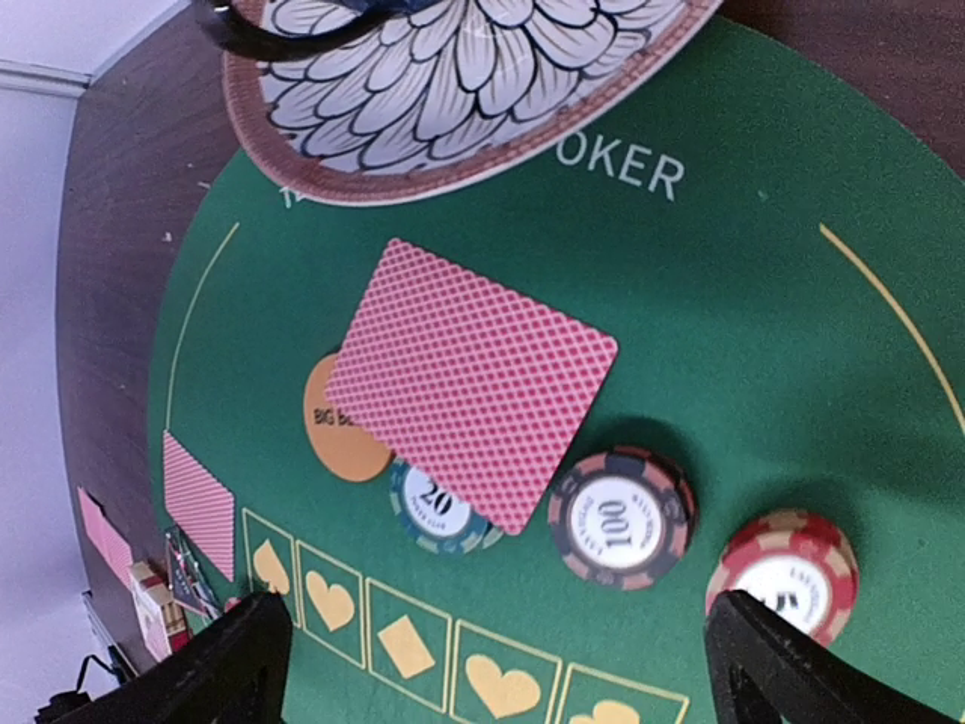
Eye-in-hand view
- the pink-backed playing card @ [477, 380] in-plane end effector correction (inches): left by 0.2 and up by 0.8
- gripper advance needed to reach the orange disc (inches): 3.7
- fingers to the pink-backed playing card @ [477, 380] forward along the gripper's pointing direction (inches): 2.9
